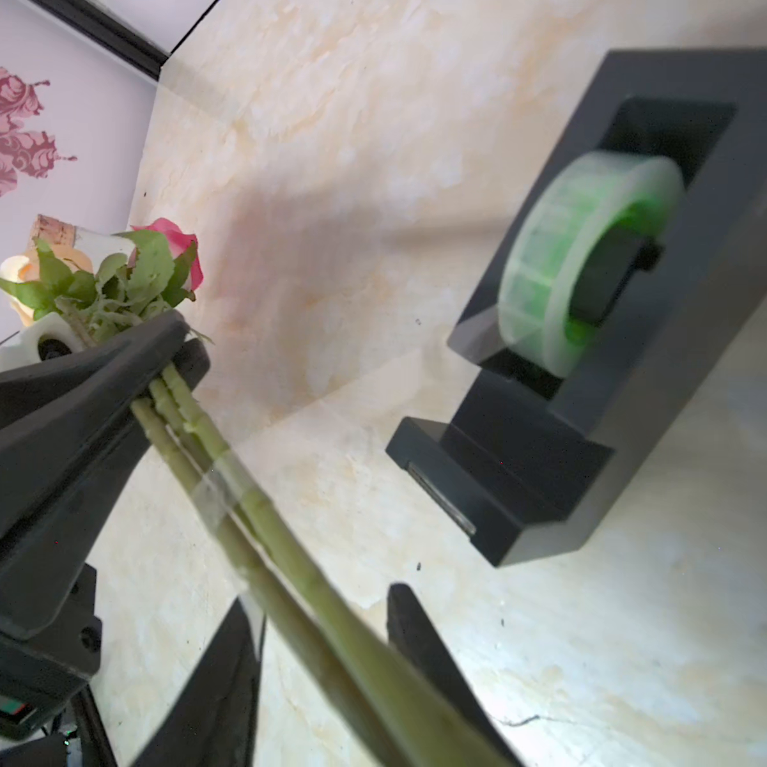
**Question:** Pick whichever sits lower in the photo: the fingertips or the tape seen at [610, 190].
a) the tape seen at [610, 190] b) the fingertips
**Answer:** b

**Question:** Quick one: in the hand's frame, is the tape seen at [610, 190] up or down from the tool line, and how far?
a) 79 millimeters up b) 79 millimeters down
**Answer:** a

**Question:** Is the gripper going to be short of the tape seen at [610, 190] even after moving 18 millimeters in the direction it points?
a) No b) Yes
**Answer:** b

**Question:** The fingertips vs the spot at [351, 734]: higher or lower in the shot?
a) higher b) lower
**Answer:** a

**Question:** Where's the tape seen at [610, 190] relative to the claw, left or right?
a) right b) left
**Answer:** a

